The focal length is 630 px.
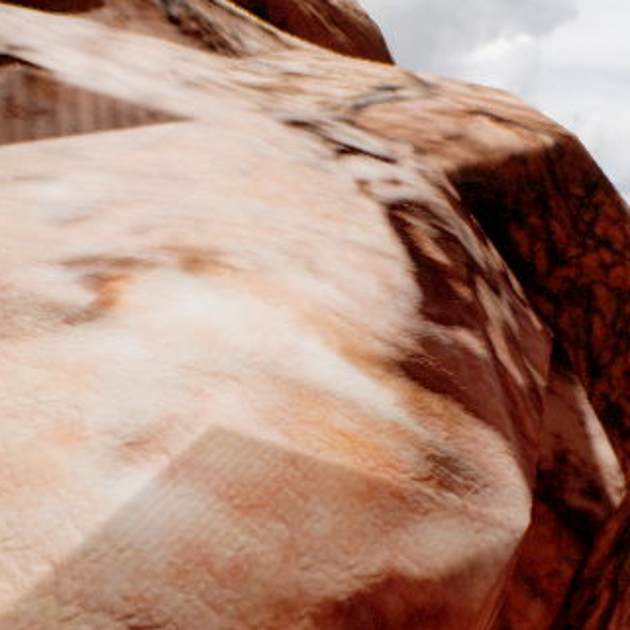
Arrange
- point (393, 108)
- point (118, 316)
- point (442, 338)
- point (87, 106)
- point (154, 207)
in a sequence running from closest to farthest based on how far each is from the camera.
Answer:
point (118, 316) < point (442, 338) < point (154, 207) < point (87, 106) < point (393, 108)

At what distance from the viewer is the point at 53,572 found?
5.81 feet

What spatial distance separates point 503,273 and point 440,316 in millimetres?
2585

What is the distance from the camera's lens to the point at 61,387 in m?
2.37

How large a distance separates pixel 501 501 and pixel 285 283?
1484 mm

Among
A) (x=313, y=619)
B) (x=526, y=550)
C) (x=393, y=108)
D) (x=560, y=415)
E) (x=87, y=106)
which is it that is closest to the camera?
(x=313, y=619)

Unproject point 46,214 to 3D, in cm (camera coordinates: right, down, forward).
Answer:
(-164, -62, 379)

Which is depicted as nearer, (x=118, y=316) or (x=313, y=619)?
(x=313, y=619)

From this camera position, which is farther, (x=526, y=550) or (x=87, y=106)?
(x=87, y=106)

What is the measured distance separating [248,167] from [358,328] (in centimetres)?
218

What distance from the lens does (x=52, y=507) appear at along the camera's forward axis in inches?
75.7

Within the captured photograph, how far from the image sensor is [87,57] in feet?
19.6

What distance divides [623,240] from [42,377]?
7638 mm

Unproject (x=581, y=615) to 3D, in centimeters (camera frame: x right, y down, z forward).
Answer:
(224, 251, 541)

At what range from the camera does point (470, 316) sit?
152 inches

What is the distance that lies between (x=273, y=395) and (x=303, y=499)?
0.45 m

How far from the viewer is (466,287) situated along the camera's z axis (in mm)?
4217

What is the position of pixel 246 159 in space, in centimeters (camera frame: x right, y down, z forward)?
(-55, -125, 499)

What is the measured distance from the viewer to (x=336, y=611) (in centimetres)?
201

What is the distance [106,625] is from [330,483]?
85 centimetres

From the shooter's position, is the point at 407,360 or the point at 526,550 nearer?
the point at 407,360

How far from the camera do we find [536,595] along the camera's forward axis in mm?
4486

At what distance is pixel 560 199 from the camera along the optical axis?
7.64m
